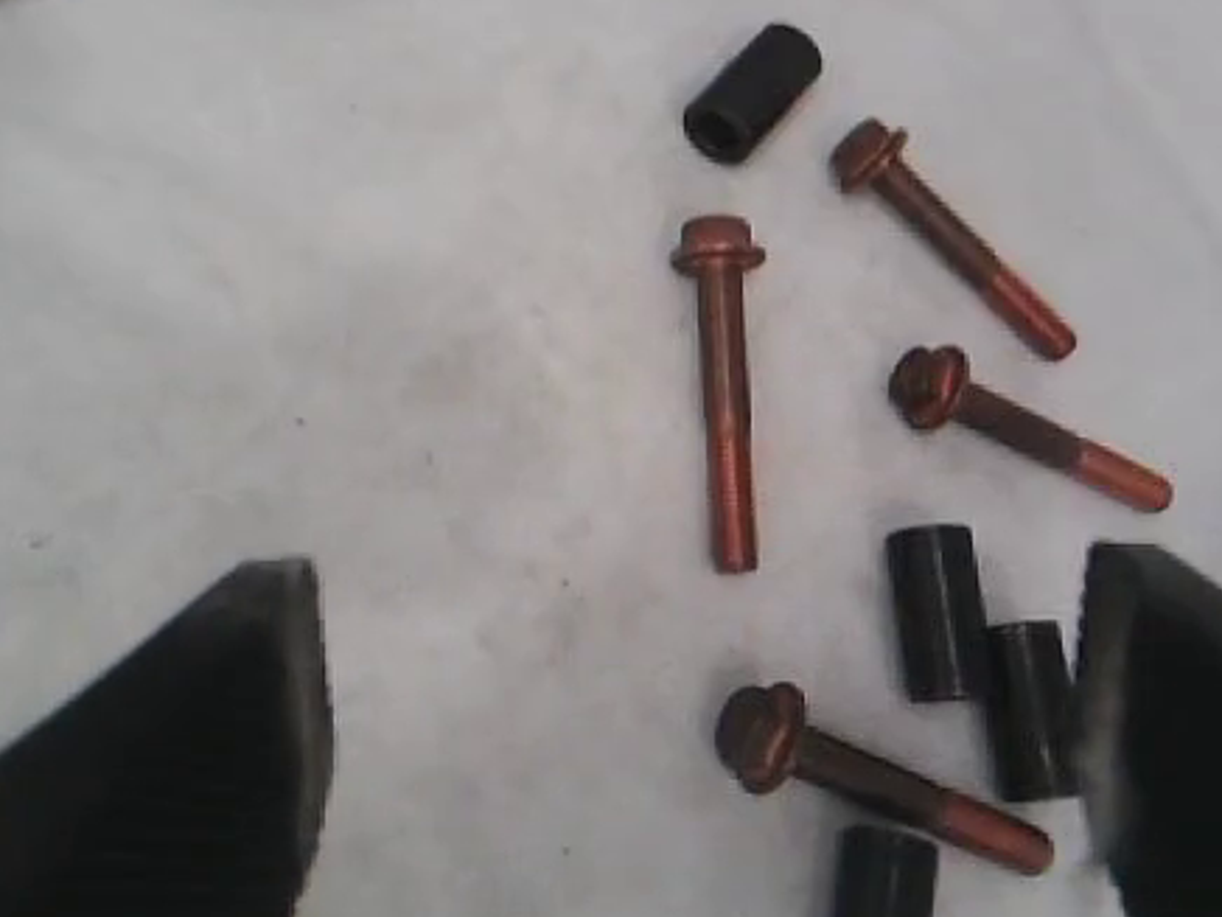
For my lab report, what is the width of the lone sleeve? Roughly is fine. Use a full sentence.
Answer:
Width-wise, the lone sleeve comes in at 0.02 m.
